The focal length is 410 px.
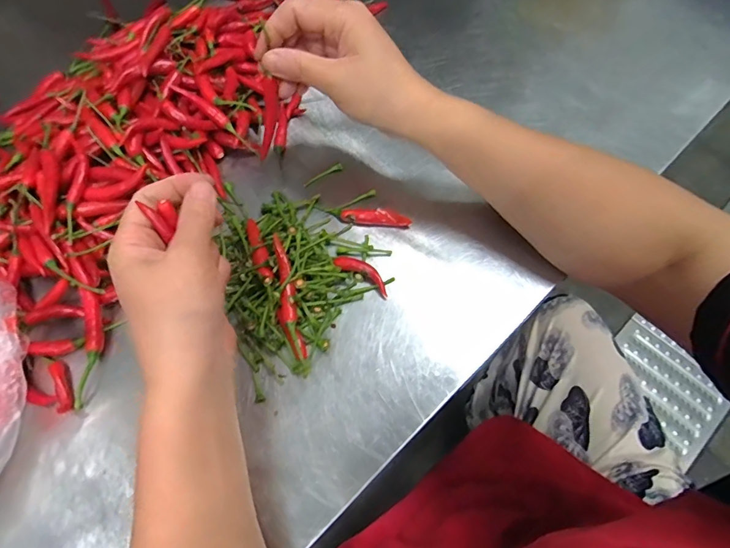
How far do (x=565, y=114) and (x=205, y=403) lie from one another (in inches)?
16.23

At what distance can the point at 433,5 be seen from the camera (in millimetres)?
511

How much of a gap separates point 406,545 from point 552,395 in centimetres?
28.6

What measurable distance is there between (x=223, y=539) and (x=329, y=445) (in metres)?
0.088

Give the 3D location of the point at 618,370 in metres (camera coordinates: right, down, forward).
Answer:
(0.347, 0.132, 0.564)

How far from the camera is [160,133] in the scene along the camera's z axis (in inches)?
14.04

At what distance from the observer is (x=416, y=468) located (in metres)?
1.008

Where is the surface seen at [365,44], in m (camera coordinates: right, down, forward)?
(0.000, -0.154, 0.276)

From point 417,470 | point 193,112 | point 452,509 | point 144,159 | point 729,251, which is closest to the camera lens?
point 729,251

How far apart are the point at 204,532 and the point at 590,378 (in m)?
0.521

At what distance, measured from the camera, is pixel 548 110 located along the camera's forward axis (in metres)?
0.417

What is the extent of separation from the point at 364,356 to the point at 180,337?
0.454 ft

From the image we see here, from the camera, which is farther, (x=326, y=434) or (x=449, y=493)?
(x=449, y=493)

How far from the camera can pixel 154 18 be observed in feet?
1.275

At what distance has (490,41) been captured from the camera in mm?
469

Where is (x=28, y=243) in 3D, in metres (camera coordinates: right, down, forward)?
(-0.271, -0.025, 0.332)

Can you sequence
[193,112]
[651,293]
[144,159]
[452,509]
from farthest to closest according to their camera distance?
1. [452,509]
2. [193,112]
3. [144,159]
4. [651,293]

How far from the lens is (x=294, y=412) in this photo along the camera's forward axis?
298mm

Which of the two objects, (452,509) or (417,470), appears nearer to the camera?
(452,509)

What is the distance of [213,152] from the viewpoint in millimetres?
399

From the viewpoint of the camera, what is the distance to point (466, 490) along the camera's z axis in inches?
22.74

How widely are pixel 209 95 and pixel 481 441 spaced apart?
0.580 m
